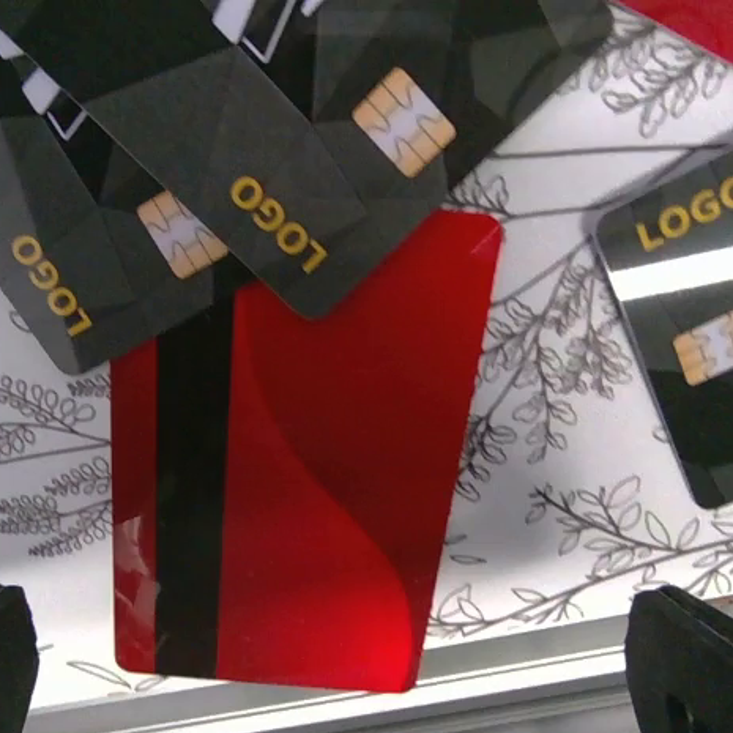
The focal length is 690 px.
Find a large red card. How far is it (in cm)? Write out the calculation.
Location: (290, 418)
Endpoints: (112, 426), (459, 456)
Span in pixels = sqrt((459 - 112)**2 + (456 - 426)**2) = 348 px
Physical span ~ 5.4 cm
Depth = focal length * physical span / span in pixels = 690 * 5.4 / 348 = 10.7 cm
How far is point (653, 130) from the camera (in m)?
0.089
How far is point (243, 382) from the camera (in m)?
0.102
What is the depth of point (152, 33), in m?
0.084
